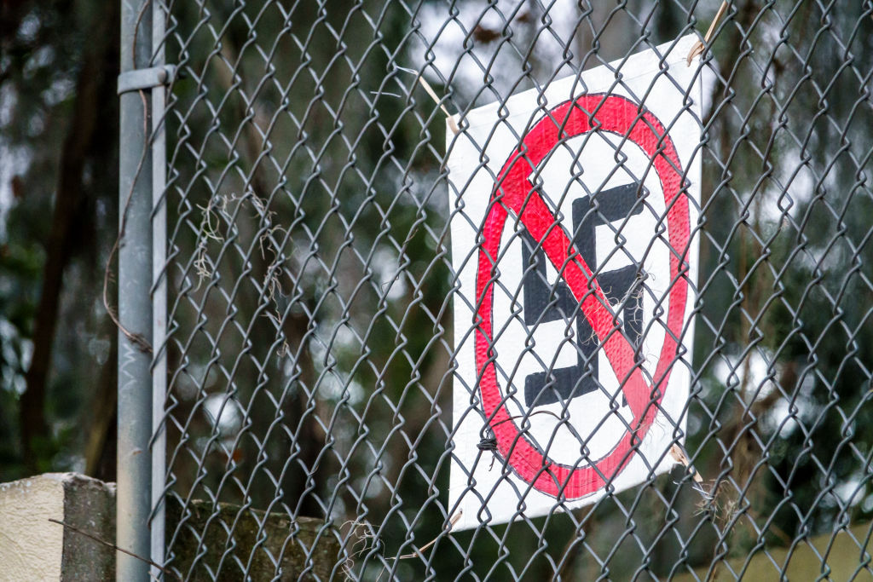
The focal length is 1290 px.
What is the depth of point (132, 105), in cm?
186.5
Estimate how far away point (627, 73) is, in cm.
157.0
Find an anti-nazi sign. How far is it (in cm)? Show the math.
Position in the image: (575, 288)
Edge pixels: (536, 515), (606, 68)
Size in pixels = sqrt((606 - 536)^2 + (515 - 68)^2) = 452 px
True size: about 55.0 cm
Distance = focal length * true size / size in pixels = 1290 * 55.0 / 452 = 157.0 cm
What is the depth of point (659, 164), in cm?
155.3
